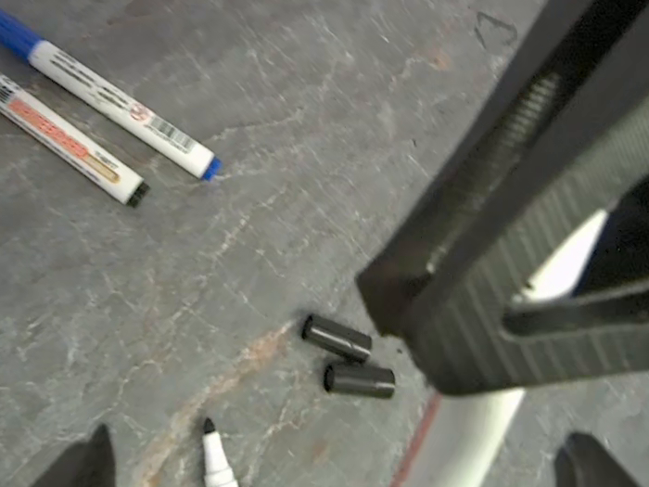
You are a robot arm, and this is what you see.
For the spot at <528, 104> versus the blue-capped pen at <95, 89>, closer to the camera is the spot at <528, 104>.
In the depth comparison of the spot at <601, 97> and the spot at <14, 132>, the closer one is the spot at <601, 97>.
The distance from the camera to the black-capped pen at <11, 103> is 27.9 cm.
